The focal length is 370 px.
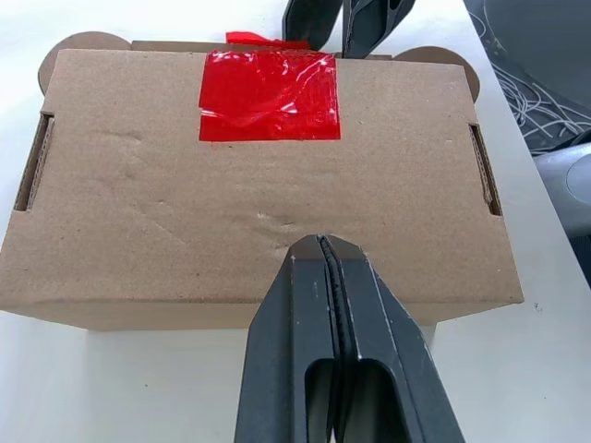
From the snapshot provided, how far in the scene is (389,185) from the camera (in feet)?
0.373

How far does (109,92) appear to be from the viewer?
118mm

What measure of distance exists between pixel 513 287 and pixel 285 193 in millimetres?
75

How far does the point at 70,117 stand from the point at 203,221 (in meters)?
0.054

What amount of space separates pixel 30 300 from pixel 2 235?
0.088 metres

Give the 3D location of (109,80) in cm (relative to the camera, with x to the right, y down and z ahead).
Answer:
(-6.2, -4.7, 12.0)

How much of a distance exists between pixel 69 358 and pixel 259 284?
0.299 feet

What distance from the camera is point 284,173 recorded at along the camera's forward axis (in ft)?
0.381

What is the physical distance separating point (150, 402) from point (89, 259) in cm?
6.5

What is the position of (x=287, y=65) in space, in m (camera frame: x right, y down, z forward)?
(-0.003, -0.055, 0.127)

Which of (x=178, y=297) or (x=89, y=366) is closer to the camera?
(x=178, y=297)

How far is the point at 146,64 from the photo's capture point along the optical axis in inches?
4.77

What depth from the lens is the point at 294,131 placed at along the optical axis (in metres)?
0.121

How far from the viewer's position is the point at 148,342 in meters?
0.138

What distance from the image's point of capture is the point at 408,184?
115 mm

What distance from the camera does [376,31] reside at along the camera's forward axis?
0.396 ft

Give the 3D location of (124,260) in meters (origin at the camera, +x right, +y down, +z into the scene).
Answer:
(-0.048, 0.011, 0.101)

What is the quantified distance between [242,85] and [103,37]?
0.074 metres

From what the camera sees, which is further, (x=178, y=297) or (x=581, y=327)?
(x=581, y=327)

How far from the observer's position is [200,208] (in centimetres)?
11.2

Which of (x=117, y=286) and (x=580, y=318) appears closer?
(x=117, y=286)
